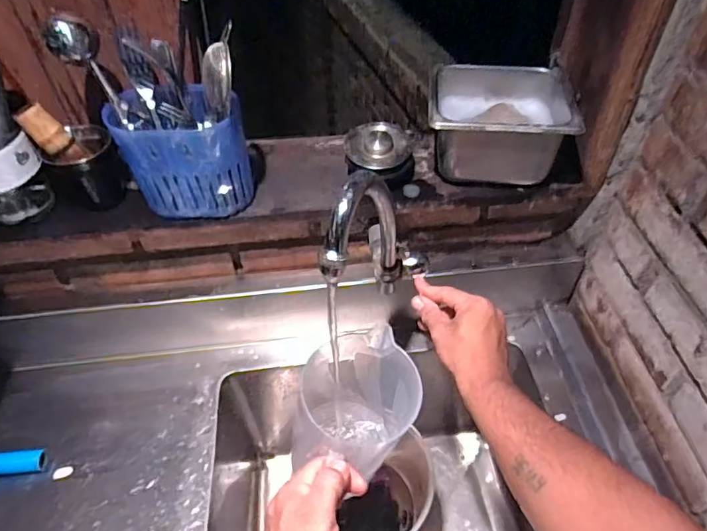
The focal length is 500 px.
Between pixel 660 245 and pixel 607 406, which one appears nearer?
pixel 660 245

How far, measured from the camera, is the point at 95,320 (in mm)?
758

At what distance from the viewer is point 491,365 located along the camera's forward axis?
49.8 centimetres

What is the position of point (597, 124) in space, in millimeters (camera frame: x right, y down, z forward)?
(298, -172, 603)

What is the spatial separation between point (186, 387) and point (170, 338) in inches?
3.48

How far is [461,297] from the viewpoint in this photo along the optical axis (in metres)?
0.555

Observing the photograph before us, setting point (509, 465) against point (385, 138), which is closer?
point (509, 465)

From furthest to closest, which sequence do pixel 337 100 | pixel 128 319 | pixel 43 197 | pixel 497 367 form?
pixel 337 100 → pixel 128 319 → pixel 43 197 → pixel 497 367

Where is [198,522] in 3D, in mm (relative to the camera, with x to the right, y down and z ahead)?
(-184, 307, 603)

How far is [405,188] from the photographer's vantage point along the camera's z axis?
25.26 inches

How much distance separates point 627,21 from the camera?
1.749 feet

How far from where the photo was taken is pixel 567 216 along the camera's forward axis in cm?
72.3

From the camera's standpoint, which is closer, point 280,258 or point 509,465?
point 509,465

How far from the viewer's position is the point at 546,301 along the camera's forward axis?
2.578 ft

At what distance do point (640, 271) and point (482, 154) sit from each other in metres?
0.245

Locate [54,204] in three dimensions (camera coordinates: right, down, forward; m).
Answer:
(-0.358, -0.072, 0.630)

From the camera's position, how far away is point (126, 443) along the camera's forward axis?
684 millimetres

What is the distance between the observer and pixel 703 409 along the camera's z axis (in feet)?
1.667

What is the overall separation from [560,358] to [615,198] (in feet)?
0.792

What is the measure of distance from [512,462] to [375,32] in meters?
1.684

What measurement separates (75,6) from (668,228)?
682mm

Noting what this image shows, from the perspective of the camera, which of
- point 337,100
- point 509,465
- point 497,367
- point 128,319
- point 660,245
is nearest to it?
point 509,465

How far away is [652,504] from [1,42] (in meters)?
0.740
